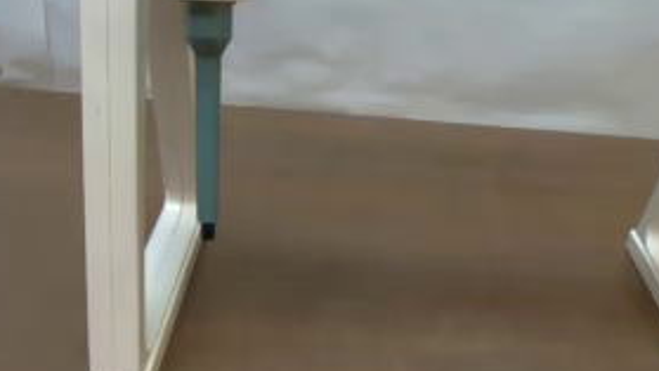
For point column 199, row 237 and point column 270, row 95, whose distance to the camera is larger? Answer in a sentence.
That's point column 270, row 95.

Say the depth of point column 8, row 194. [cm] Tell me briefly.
Roughly 48 cm from the viewpoint.

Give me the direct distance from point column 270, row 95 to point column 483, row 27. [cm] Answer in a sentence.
I'd say 17 cm.

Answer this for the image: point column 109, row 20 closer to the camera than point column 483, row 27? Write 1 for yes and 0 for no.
1

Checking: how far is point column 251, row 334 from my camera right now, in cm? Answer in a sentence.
Its depth is about 38 cm.

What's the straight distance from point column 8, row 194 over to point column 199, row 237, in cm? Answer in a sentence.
I get 13 cm.

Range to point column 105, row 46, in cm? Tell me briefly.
Around 30 cm.

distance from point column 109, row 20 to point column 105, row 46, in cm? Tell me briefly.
Straight line: 1 cm.

